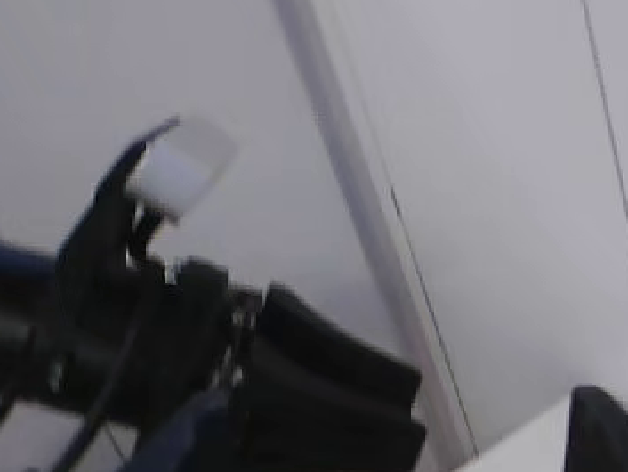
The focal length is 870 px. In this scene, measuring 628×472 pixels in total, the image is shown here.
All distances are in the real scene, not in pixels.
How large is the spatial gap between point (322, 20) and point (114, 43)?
0.255m

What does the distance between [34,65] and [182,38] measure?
17.7 centimetres

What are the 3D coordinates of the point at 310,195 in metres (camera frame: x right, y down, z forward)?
(-0.005, -0.058, 1.245)

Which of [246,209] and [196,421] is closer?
[196,421]

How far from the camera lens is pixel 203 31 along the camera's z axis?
1.143 meters

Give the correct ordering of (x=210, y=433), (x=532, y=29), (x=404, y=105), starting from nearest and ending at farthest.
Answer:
1. (x=210, y=433)
2. (x=532, y=29)
3. (x=404, y=105)

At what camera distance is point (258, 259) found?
1.240m

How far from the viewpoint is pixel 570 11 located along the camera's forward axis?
0.653 m

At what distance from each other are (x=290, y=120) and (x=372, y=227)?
19.1 cm

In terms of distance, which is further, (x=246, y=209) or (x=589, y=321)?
(x=246, y=209)

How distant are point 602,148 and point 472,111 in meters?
0.190

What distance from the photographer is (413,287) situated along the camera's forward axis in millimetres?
1232

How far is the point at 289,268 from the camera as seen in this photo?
4.132 feet

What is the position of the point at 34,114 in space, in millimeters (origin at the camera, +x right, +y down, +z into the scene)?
(-330, -144, 1093)

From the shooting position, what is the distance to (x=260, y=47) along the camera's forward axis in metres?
1.172

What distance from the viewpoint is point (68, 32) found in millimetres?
1087

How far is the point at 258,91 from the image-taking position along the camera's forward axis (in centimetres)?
118.5

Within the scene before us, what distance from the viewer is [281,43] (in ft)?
3.882

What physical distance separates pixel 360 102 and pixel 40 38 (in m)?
0.382

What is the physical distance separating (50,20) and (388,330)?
64.1 centimetres

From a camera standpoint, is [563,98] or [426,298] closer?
[563,98]

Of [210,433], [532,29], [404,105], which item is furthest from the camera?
[404,105]

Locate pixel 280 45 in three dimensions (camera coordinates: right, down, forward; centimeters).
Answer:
(-4.4, -25.3, 118.2)
